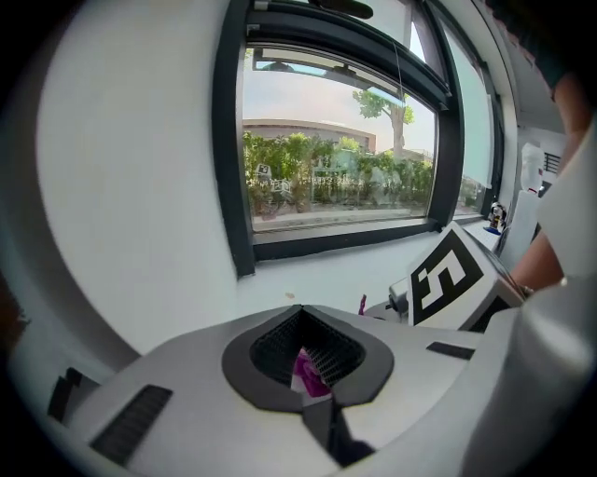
is point (235, 208) nearer to camera compared to point (277, 204)
yep

What's the z-distance of point (344, 159) from the camera?
Roughly 406 mm.

Depth check: which is nearer the camera, point (309, 233) or point (277, 313)?
Point (277, 313) is nearer.

